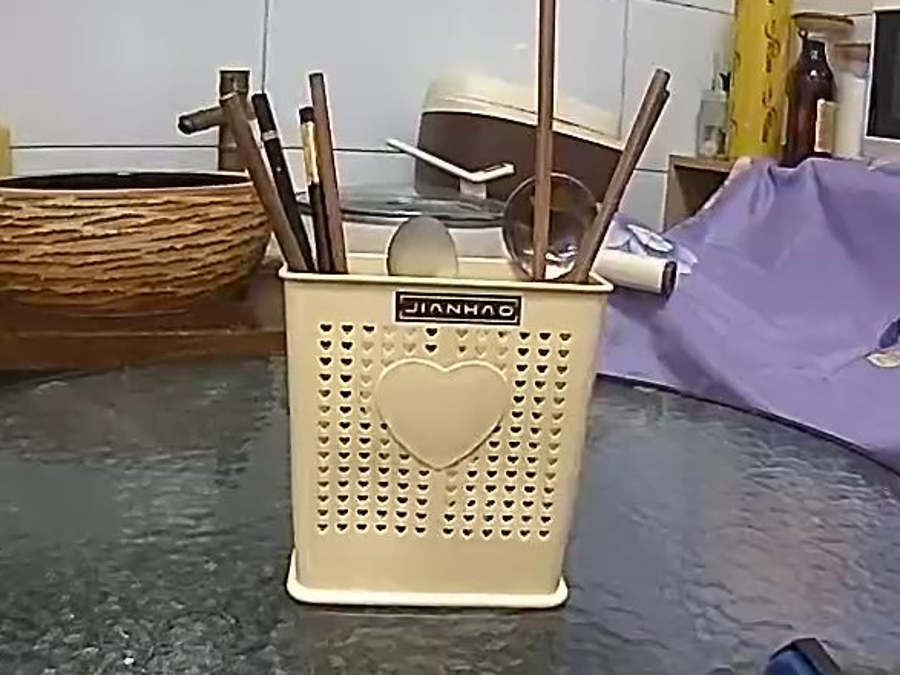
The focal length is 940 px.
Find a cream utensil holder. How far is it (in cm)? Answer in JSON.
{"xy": [430, 434], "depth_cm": 41.4}
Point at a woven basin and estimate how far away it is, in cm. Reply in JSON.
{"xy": [120, 243], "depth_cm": 97.0}
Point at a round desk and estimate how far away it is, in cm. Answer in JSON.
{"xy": [112, 580], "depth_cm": 45.0}
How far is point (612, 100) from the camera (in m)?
1.506
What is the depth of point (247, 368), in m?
0.851
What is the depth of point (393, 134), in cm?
144.3
